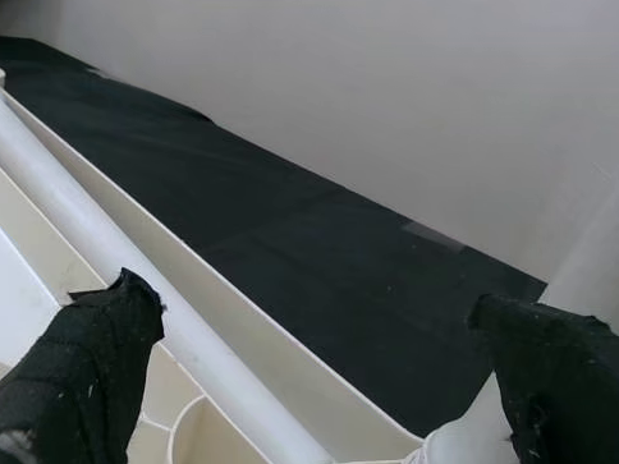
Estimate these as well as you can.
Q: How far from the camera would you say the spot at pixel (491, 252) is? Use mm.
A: Its depth is about 520 mm.
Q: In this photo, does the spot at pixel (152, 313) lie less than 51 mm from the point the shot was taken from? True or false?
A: false
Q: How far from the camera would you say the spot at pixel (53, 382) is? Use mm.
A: Estimated at 63 mm.
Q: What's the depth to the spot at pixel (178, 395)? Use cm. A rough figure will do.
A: It's roughly 18 cm from the lens.
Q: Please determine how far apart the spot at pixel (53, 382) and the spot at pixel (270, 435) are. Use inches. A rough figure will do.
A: I get 5 in.
